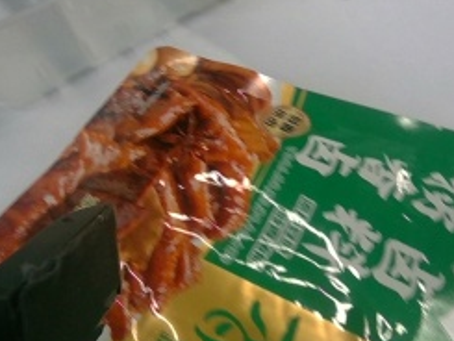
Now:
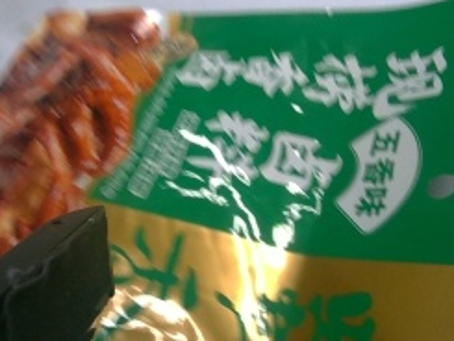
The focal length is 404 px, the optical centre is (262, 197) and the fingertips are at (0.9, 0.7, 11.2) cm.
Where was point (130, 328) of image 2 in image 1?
out of view
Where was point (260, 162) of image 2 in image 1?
[372, 263]
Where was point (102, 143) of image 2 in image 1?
[219, 206]
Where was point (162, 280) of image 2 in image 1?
out of view
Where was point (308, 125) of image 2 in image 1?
[416, 237]
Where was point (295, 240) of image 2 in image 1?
out of view
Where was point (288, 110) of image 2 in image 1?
[399, 217]
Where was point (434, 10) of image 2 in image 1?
out of view
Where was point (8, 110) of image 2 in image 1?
[113, 139]
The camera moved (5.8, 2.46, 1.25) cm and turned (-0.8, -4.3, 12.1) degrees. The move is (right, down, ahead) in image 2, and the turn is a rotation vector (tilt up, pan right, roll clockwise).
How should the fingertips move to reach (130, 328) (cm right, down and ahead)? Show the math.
Same point in image 1: out of view, so can't triangulate
Depth ≈ 12.4 cm
Right of the camera = (x - centre x) · depth / focal length = (130 - 262) · 12.4 / 404 = -4.1 cm
Down from the camera = (y - centre y) · depth / focal length = (328 - 197) · 12.4 / 404 = 4.0 cm
Offset = (right, down, depth) - fingertips = (-4.1, 4.0, 12.4) - (0.9, 0.7, 11.2) = (-5.0, 3.3, 1.2) cm
Between the fingers? no
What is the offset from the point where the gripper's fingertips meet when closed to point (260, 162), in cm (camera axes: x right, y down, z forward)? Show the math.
Same point in image 1: (372, 263)
Lens distortion: small
Corrected for the turn = (372, 263) rotated by (0.8, 4.3, -12.1) degrees = (416, 231)
Parallax in x = 416 - 260 = 156 px
Pixels from centre = 416 - 262 = 154 px
Depth = (focal length · move right - pixels from centre · move ahead) / parallax = (404 · 5.8 - 154 · 1.25) / 156 = (2343.2 - 192.5) / 156 = 2150.7 / 156 = 13.8 cm
Right of the camera = (x - centre x) · depth / focal length = (260 - 262) · 13.8 / 404 = -0.1 cm
Down from the camera = (y - centre y) · depth / focal length = (162 - 197) · 13.8 / 404 = -1.2 cm
Offset = (right, down, depth) - fingertips = (-0.1, -1.2, 13.8) - (0.9, 0.7, 11.2) = (-1.0, -1.9, 2.6) cm
Between the fingers? no
